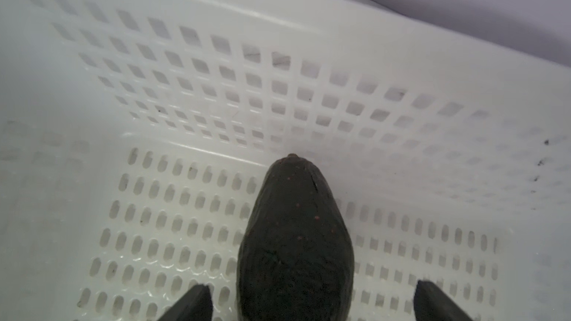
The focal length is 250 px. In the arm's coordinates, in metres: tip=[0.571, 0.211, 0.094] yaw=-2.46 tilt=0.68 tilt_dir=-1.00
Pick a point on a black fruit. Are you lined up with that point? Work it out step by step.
Black fruit: pixel (296, 252)
Where the gripper would land if it went straight down: (306, 289)
Offset right in the image ≈ -0.004 m
Offset up in the image ≈ 0.014 m
Image right, in the arm's axes = (cos(yaw), sin(yaw)) = (cos(-2.46), sin(-2.46)) = (-0.777, -0.630)
Image up, in the arm's axes = (-sin(yaw), cos(yaw)) = (0.630, -0.777)
Move = offset right × image right + offset up × image up = -0.004 × (-0.777, -0.630) + 0.014 × (0.630, -0.777) = (0.012, -0.008) m
Goal = tip + move = (0.571, 0.211) + (0.012, -0.008) = (0.583, 0.203) m
Distance to move = √(0.012² + (-0.008)²) = 0.014 m
Lined up (within 0.02 m)? 0.014 < 0.02, so yes
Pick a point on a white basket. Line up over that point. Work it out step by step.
White basket: pixel (155, 69)
Where the gripper would land if it went straight down: (306, 289)
Offset right in the image ≈ -0.063 m
Offset up in the image ≈ 0.084 m
Image right, in the arm's axes = (cos(yaw), sin(yaw)) = (cos(-2.46), sin(-2.46)) = (-0.777, -0.630)
Image up, in the arm's axes = (-sin(yaw), cos(yaw)) = (0.630, -0.777)
Move = offset right × image right + offset up × image up = -0.063 × (-0.777, -0.630) + 0.084 × (0.630, -0.777) = (0.102, -0.026) m
Goal = tip + move = (0.571, 0.211) + (0.102, -0.026) = (0.673, 0.185) m
Distance to move = √(0.102² + (-0.026)²) = 0.105 m
Lined up before the move (within 0.02 m)? 0.105 ≥ 0.02, so no
